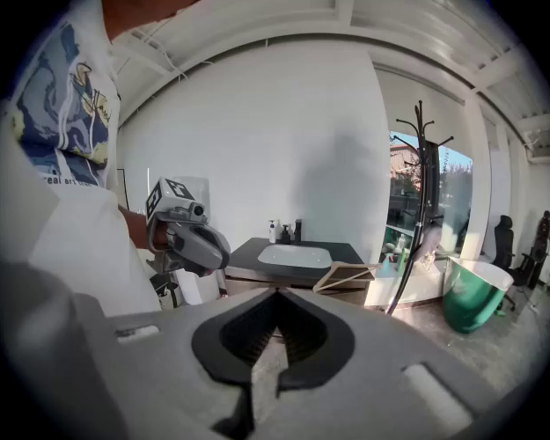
How much extra depth does the spot at column 194, row 160 have over the spot at column 316, row 202? A rough figure will do. -> 17 centimetres
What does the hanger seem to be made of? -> The hanger seems to be made of wood.
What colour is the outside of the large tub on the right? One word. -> Green
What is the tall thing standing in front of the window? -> A black coat rack
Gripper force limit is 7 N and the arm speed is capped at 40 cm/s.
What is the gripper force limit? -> The gripper force limit is 7 N.
